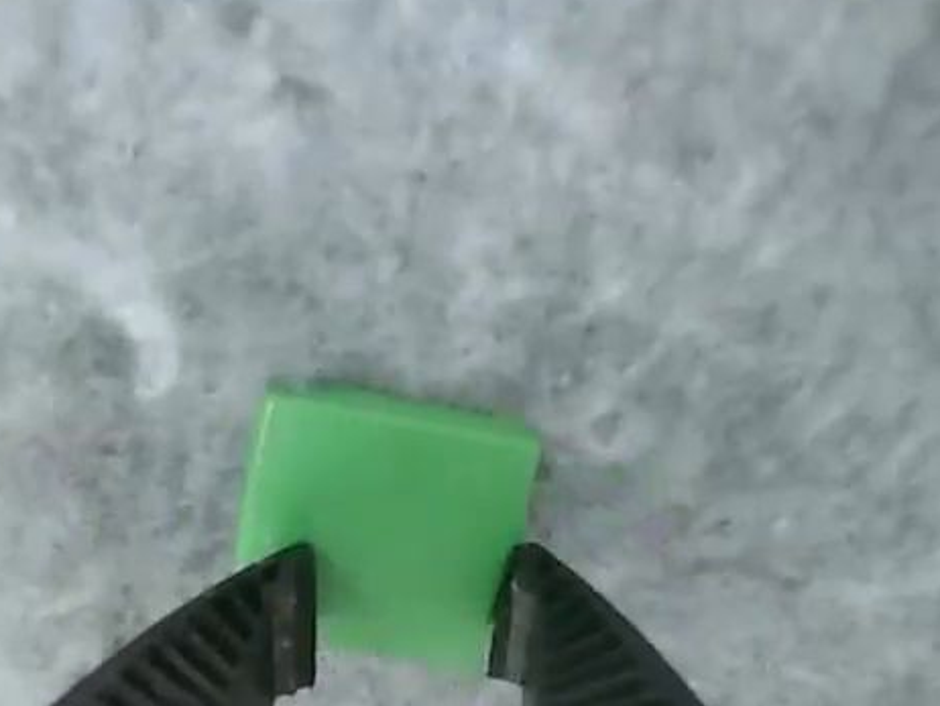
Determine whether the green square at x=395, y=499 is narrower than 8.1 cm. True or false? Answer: true
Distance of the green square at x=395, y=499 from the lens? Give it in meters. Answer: 0.115 m
